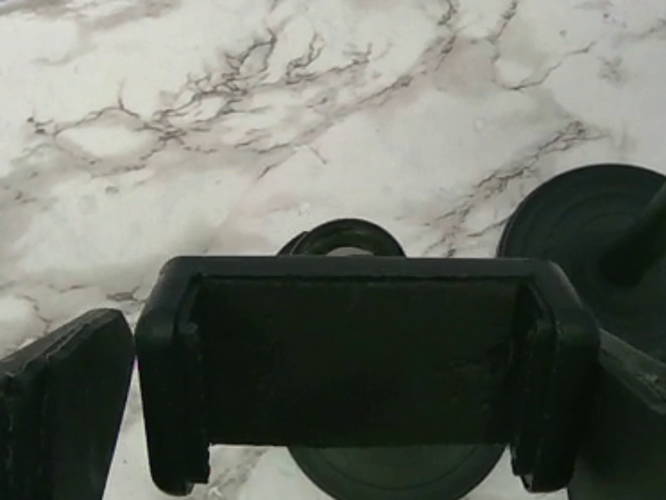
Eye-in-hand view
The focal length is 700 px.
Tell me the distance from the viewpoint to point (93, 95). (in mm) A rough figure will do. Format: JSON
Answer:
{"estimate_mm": 405}
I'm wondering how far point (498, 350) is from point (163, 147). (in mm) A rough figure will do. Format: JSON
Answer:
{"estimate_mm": 303}
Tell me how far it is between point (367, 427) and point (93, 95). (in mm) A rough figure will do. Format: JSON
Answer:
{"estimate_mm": 337}
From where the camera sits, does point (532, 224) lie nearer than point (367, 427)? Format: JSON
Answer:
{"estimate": false}
